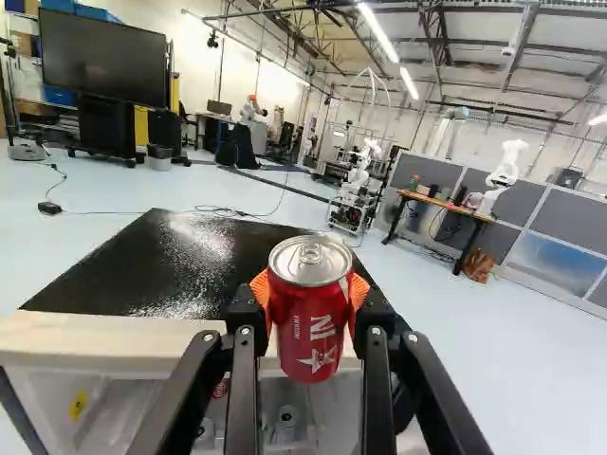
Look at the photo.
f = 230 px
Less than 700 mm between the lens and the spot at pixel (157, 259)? yes
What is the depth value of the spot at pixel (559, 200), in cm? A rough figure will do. approximately 244 cm
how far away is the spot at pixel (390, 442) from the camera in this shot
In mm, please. approximately 79 mm
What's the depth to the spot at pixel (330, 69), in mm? approximately 7565 mm
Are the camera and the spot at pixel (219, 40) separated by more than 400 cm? yes
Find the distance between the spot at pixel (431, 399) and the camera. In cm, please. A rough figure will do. approximately 9 cm
